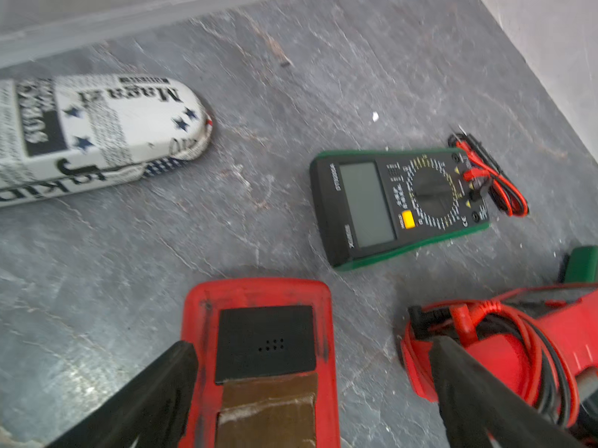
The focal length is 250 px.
Looking at this photo, what's the depth of the newsprint pencil case at (x=71, y=128)?
(a) 13.7 cm (b) 7.7 cm (c) 4.3 cm
-> a
which is deeper the green-edged multimeter at (x=401, y=205) or the face-down red multimeter at (x=261, y=294)
(a) the face-down red multimeter (b) the green-edged multimeter
-> b
Which is farther out, point (x=575, y=132) or point (x=222, y=189)?
(a) point (x=575, y=132) (b) point (x=222, y=189)
-> a
Point (x=222, y=108) — depth?
(a) 9.9 cm (b) 41.9 cm (c) 4.8 cm (d) 20.4 cm
-> d
which one is more distant point (x=379, y=209) or point (x=64, y=357)
(a) point (x=64, y=357) (b) point (x=379, y=209)
-> b
